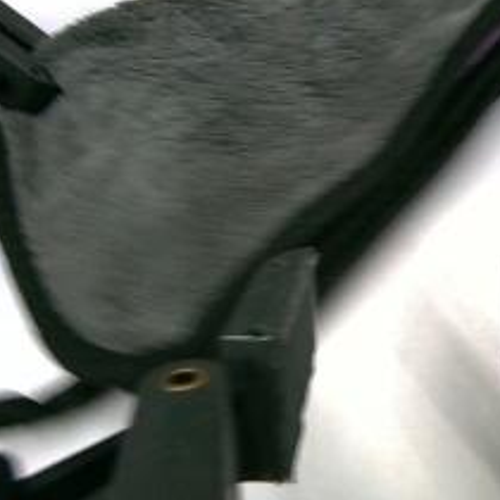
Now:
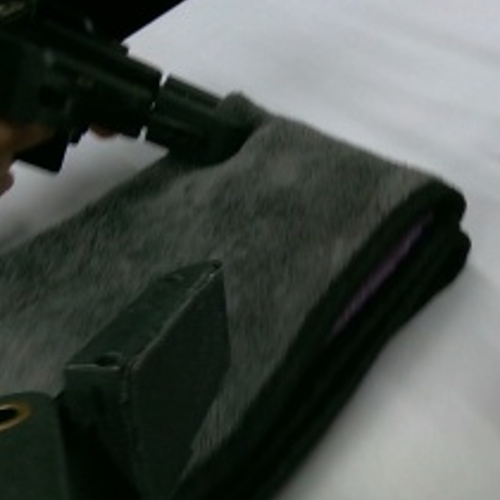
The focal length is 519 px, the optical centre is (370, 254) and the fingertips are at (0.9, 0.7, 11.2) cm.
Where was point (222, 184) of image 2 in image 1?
out of view
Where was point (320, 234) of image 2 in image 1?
[427, 15]
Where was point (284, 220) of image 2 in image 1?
[385, 10]
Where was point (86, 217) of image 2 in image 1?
out of view
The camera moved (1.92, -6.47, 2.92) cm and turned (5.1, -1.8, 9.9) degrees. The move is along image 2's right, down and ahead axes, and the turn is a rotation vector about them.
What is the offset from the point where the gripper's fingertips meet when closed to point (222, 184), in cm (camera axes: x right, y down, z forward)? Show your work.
In image 1: out of view, so can't triangulate
Depth by eye ≈ 20.6 cm
Right of the camera = (x − centre x) × depth / focal length = (222 − 370) × 20.6 / 519 = -5.9 cm
Down from the camera = (y − centre y) × depth / focal length = (184 − 254) × 20.6 / 519 = -2.8 cm
Offset = (right, down, depth) − fingertips = (-5.9, -2.8, 20.6) − (0.9, 0.7, 11.2) = (-6.8, -3.5, 9.4) cm
If I closed now, would that point be between the fingertips? no
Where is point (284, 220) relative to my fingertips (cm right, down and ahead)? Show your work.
In image 1: (385, 10)
Lens distortion: small
Corrected for the turn = (385, 10) rotated by (-5.1, 1.8, -9.9) degrees = (364, 64)
Disparity in y = 64 − 220 = -156 px
Pixels from centre = 64 − 254 = -190 px
Depth = (focal length × move down − pixels from centre × move ahead) / disparity = (519 × (-6.47) − (-190) × 2.92) / (-156) = (-3357.93 − (-554.8)) / (-156) = -2803.13 / (-156) = 18.0 cm
Right of the camera = (x − centre x) × depth / focal length = (284 − 370) × 18.0 / 519 = -3.0 cm
Down from the camera = (y − centre y) × depth / focal length = (220 − 254) × 18.0 / 519 = -1.2 cm
Offset = (right, down, depth) − fingertips = (-3.0, -1.2, 18.0) − (0.9, 0.7, 11.2) = (-3.9, -1.9, 6.8) cm
If I closed now, would that point be between the fingertips? no
